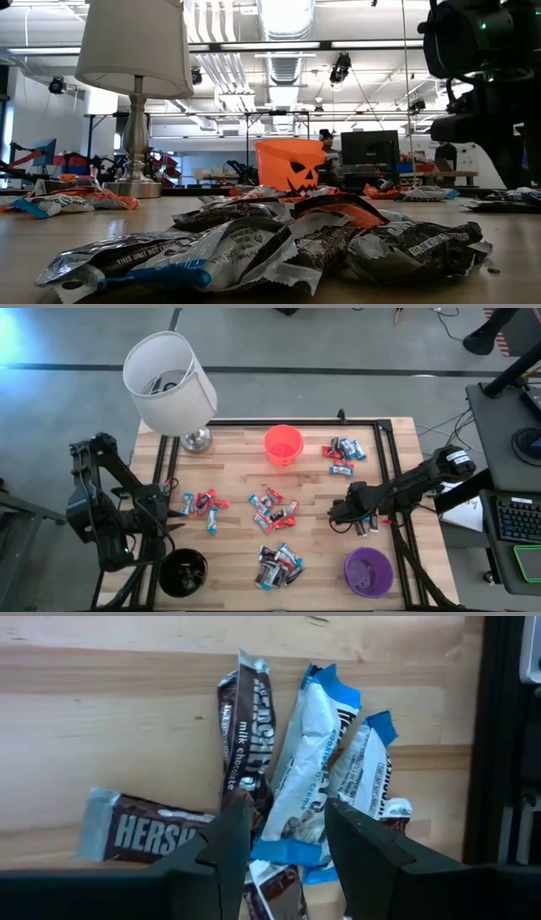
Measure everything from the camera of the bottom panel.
For a straight-on approach to the black metal rail at (507, 742), shift the end effector 0.113 m to the right and 0.018 m up.
The fingertips would draw level with the black metal rail at (507, 742) after a forward move of 0.041 m.
